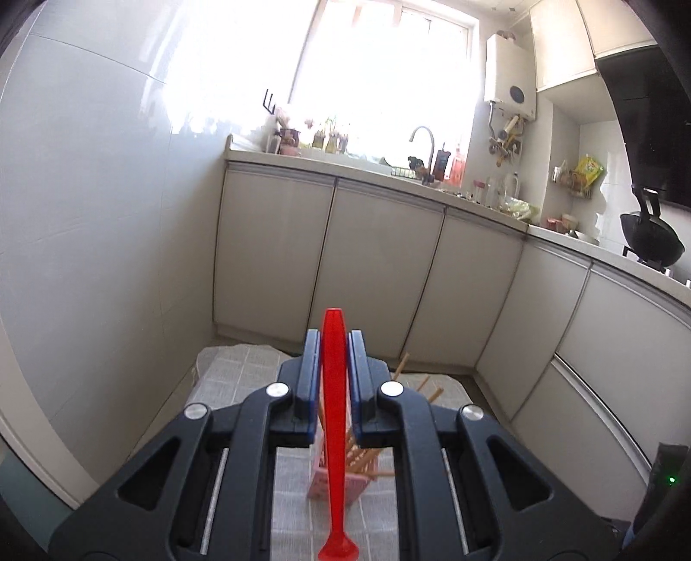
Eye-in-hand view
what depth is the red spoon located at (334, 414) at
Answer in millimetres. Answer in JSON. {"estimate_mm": 108}
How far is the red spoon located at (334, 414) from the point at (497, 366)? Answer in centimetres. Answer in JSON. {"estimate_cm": 115.3}
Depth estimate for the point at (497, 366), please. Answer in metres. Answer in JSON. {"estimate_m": 0.949}
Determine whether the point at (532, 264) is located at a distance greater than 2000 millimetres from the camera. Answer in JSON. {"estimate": false}
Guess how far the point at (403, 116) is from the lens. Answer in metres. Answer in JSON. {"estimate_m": 1.303}
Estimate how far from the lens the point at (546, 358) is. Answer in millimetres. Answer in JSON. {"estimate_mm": 670}
